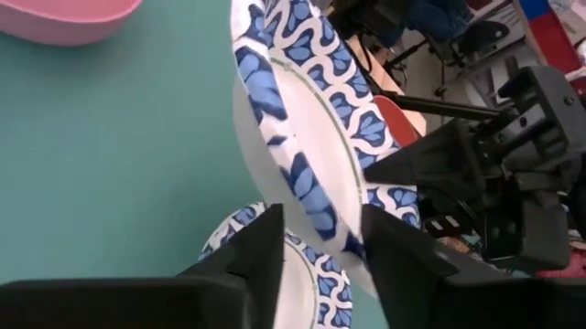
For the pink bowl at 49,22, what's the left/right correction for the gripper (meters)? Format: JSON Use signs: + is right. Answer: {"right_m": -0.186}
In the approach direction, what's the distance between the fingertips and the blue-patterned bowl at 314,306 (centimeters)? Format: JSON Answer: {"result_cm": 16.8}
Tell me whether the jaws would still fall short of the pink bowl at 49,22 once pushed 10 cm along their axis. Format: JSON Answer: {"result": true}
